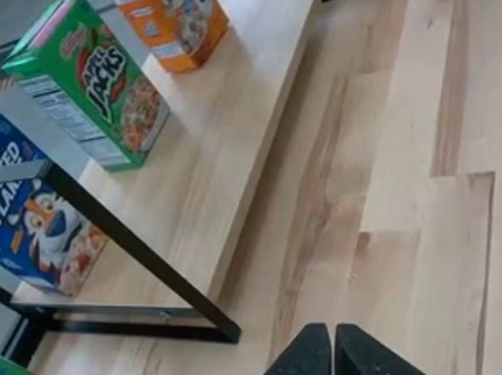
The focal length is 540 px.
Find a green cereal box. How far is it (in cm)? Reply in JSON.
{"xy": [74, 69], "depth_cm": 39.5}
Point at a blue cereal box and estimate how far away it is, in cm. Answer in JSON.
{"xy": [12, 217], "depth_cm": 35.0}
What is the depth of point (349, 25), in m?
0.518
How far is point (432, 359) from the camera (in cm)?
29.7
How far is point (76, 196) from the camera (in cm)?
24.9
